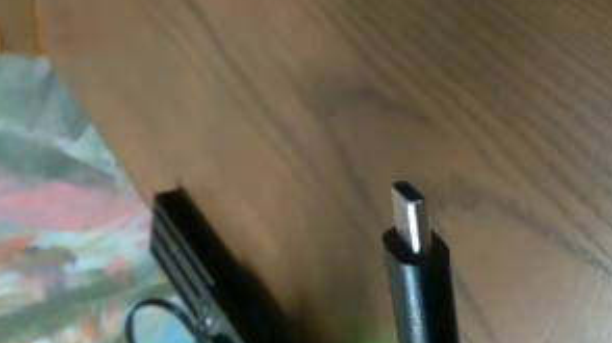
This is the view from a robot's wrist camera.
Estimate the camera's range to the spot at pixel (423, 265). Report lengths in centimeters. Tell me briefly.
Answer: The spot at pixel (423, 265) appears at a camera distance of 9cm.
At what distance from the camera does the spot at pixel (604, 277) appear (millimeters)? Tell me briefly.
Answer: Relative to the camera, the spot at pixel (604, 277) sits at a depth of 231mm.
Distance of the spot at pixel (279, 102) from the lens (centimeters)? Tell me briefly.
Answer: The range from the camera to the spot at pixel (279, 102) is 40cm.
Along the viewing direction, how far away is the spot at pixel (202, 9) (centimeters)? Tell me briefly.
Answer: In camera coordinates, the spot at pixel (202, 9) has a depth of 45cm.
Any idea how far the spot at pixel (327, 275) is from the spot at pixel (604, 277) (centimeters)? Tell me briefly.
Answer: The distance from the spot at pixel (327, 275) to the spot at pixel (604, 277) is 19cm.
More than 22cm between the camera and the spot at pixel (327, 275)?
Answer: Yep.
